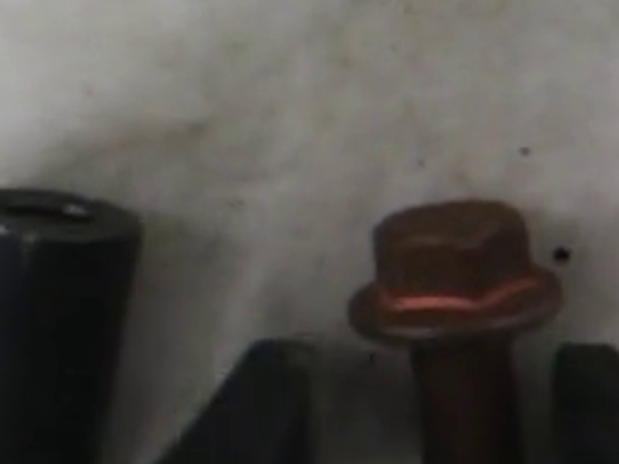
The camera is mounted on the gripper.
Using depth, how far is the bolt at (458,279) from the sleeve at (10,385), in mm? 40 mm
Is it the spot at (206,436) or the spot at (421,71) that's farther from the camera? The spot at (421,71)
Now find how far the spot at (206,436) is from the spot at (56,453). (in mm) 19 mm
camera to the bolt at (458,279) distance pls
(in mm) 107 mm
how far away is the sleeve at (10,385) from the camera in this shot
(in mm) 108 mm
